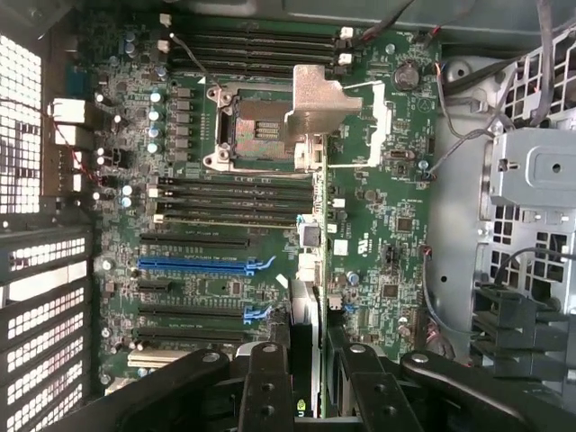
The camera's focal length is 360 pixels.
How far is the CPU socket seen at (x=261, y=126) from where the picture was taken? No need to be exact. That's 29 centimeters.
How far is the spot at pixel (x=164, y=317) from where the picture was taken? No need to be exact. That's 30 centimeters.
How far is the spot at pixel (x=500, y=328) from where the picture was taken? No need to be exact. That's 24 centimeters.
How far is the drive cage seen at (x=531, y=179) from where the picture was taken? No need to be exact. That's 22 centimeters.
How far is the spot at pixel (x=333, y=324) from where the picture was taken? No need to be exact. That's 14 centimeters.
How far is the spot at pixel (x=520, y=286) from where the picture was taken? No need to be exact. That's 28 centimeters.
